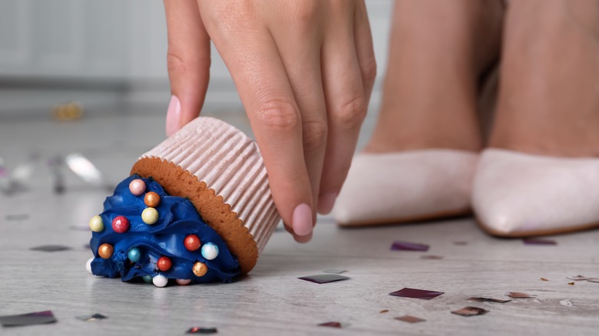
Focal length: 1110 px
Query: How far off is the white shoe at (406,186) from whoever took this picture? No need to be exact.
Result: about 0.60 m
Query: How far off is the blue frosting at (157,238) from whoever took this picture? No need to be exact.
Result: about 0.41 m
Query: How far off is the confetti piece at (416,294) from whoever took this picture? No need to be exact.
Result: about 0.41 m
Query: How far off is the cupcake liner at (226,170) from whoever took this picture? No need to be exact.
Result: about 0.43 m
